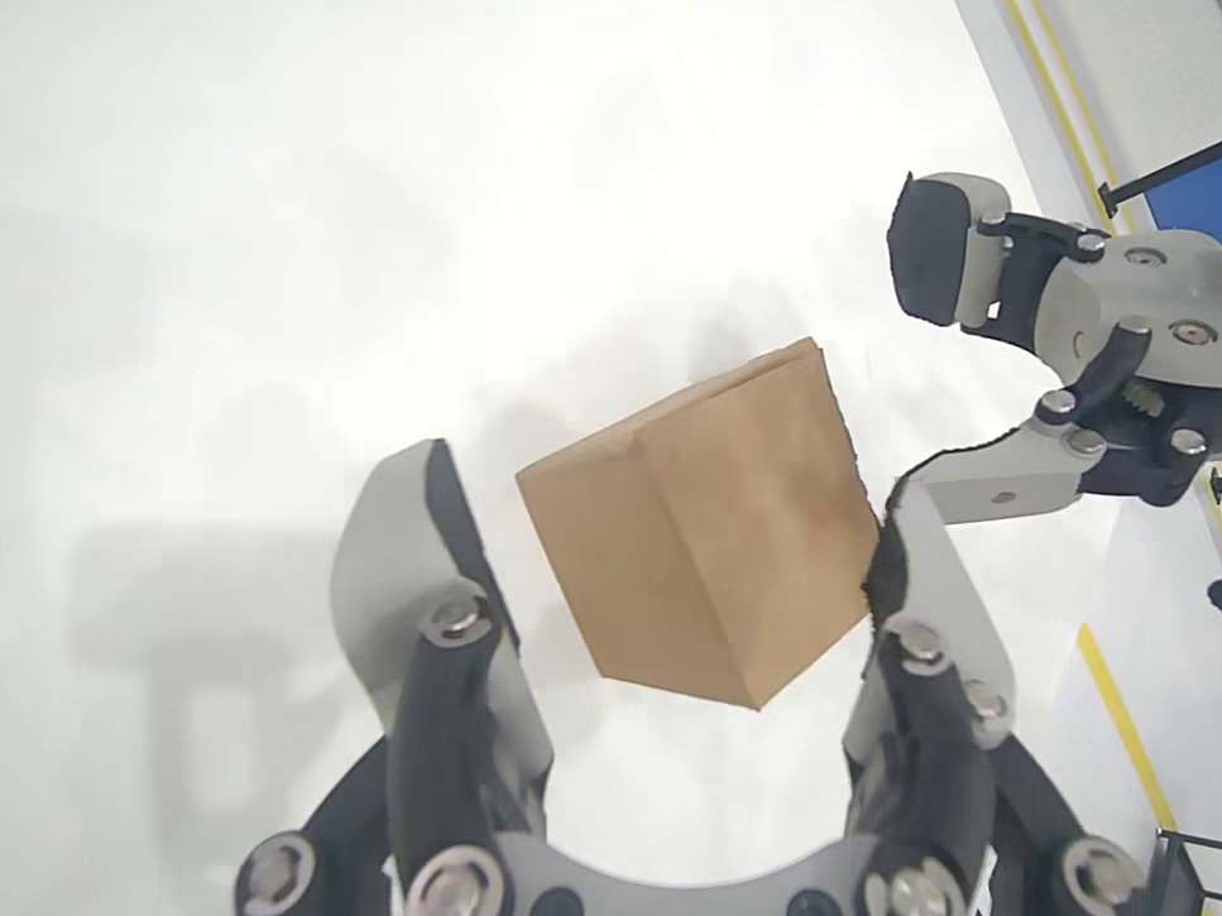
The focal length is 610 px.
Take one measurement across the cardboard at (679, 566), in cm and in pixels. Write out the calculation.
Real size: about 10.3 cm
Opposite edges: (572, 612), (863, 488)
Apparent size = sqrt((863 - 572)^2 + (612 - 488)^2) = 316 px
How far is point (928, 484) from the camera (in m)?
0.15
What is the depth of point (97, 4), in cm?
14.4
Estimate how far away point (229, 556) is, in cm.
15.2
